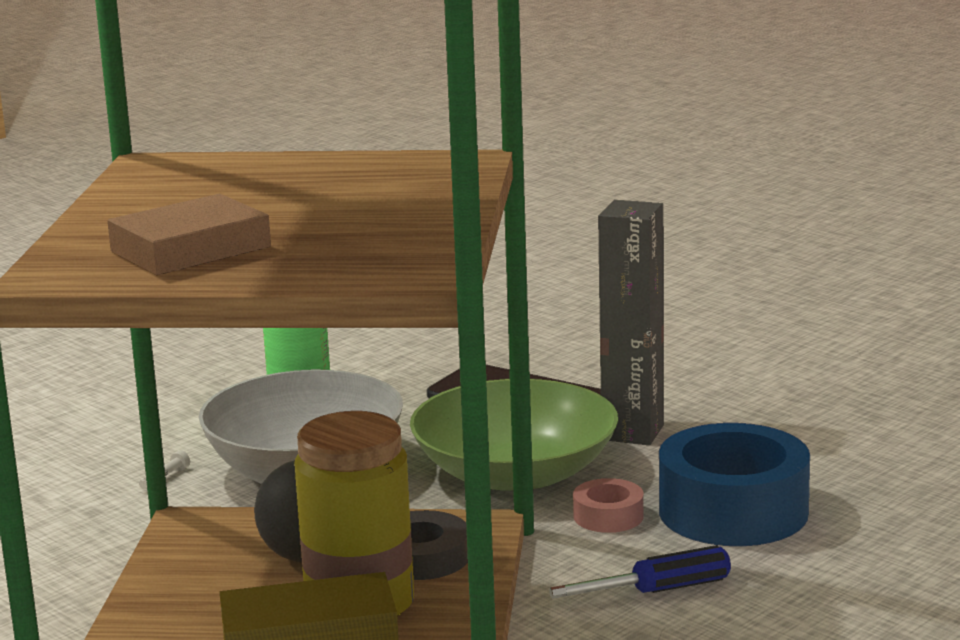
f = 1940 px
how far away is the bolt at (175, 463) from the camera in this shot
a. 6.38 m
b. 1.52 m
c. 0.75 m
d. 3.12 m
b. 1.52 m
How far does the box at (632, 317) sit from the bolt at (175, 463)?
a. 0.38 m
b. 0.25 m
a. 0.38 m
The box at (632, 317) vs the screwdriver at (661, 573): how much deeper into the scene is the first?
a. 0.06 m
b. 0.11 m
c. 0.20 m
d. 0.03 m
c. 0.20 m
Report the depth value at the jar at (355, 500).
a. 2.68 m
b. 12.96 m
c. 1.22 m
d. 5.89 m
c. 1.22 m
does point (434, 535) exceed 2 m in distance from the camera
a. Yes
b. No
b. No
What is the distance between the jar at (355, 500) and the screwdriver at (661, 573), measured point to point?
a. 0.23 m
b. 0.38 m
a. 0.23 m
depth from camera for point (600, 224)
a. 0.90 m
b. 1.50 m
b. 1.50 m
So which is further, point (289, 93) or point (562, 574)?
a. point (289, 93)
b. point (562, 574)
a. point (289, 93)
